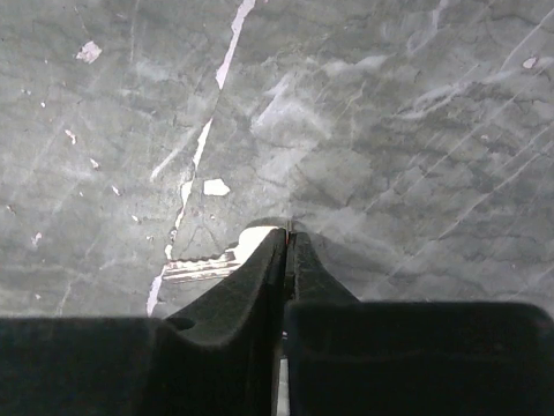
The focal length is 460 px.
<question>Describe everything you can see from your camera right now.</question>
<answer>A silver metal key lies on a grey, marble-patterned surface with pale veins and white patches. My dark gripper fingers come in from the bottom of the view and meet over the key, hiding part of it.</answer>
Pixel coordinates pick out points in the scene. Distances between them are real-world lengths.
<question>Calculate the distance from the spot at pixel 65,109 to the spot at pixel 118,112.</question>
<answer>1.9 centimeters</answer>
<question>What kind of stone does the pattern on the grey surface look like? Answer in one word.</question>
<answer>Marble</answer>
<question>Could you estimate how far the spot at pixel 65,109 is from the camera?</question>
<answer>15.6 centimeters</answer>
<question>What's the camera depth reading for the key seen at 201,265?</question>
<answer>16.9 centimeters</answer>
<question>The spot at pixel 118,112 — depth?</question>
<answer>15.3 centimeters</answer>
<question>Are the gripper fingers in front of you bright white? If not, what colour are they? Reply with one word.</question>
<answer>Black</answer>
